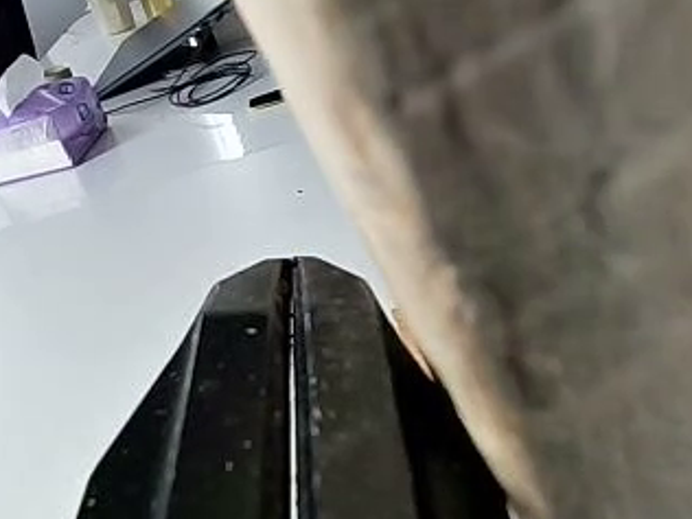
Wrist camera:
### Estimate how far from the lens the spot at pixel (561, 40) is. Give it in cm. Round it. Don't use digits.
Five centimetres

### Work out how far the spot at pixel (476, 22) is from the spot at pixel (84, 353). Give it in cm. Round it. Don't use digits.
Thirty-seven centimetres

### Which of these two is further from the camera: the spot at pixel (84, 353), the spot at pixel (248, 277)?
The spot at pixel (84, 353)

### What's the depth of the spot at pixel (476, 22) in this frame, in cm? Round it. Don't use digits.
Five centimetres

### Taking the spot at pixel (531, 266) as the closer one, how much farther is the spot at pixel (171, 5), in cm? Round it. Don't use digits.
One hundred centimetres

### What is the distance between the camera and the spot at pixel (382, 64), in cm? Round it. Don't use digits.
Five centimetres

